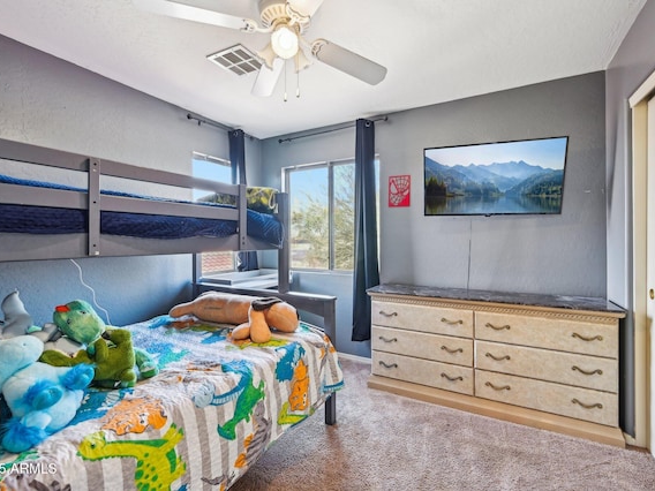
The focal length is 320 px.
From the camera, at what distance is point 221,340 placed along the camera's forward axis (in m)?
1.90

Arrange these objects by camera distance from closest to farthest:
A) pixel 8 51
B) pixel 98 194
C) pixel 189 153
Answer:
pixel 98 194, pixel 8 51, pixel 189 153

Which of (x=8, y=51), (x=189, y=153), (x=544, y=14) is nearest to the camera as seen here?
(x=544, y=14)

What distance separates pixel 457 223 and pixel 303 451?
206 cm

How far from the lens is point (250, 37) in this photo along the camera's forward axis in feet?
6.23

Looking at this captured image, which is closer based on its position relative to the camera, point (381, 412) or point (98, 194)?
point (98, 194)

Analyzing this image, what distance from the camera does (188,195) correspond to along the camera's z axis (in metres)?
3.05

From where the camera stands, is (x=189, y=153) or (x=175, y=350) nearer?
(x=175, y=350)

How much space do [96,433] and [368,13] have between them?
215 centimetres

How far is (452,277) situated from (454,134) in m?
1.24

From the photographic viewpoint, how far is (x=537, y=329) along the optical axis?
6.72 feet

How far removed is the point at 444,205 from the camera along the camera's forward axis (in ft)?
8.63

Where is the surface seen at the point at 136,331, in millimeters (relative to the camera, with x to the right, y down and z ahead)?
(-1223, 554, 2112)

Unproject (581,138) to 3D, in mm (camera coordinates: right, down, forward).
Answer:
(1863, -779, 2237)

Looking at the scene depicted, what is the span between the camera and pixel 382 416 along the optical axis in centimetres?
218

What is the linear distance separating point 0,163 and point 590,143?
3854mm

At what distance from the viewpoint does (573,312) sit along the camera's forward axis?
194 centimetres

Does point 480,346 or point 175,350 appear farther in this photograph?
point 480,346

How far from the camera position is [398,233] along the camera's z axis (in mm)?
2997

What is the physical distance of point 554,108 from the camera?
232cm

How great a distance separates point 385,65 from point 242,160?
6.03ft

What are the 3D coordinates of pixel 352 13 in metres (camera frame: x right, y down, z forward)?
(0.14, -1.23, 1.68)

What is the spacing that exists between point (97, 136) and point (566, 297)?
359cm
